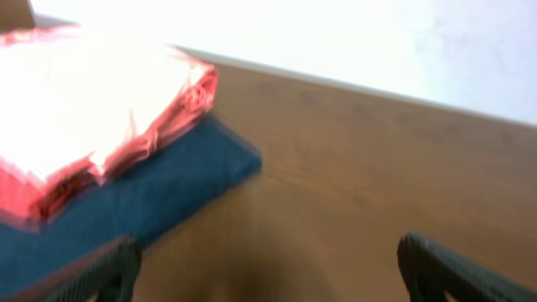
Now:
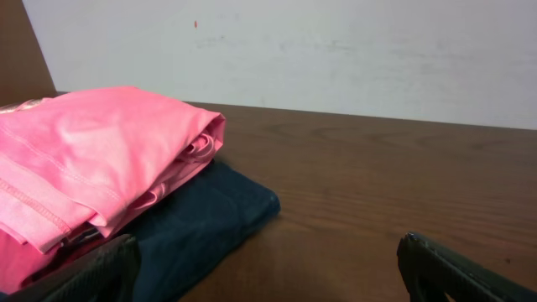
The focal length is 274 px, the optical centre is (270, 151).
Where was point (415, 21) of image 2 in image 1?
out of view
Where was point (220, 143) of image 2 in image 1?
[211, 95]
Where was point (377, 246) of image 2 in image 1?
[343, 206]
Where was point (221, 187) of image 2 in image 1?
[210, 139]
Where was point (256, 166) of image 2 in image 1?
[243, 121]
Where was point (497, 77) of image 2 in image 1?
[485, 62]
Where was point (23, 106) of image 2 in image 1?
[13, 36]
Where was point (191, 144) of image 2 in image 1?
[184, 95]
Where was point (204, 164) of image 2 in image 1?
[196, 114]
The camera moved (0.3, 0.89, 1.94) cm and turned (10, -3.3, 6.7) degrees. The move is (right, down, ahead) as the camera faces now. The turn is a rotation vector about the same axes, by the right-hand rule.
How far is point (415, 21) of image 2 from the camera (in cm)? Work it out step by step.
In image 1: out of view, so can't triangulate
Estimated depth ~ 50.5 cm
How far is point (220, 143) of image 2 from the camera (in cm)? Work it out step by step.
In image 1: (211, 95)
Lens distortion: small
Corrected for the turn = (211, 95) rotated by (-10, 3.3, -6.7) degrees = (225, 150)
Parallax in y = 150 - 143 = 7 px, too small to triangulate
Estimated depth ~ 33.4 cm
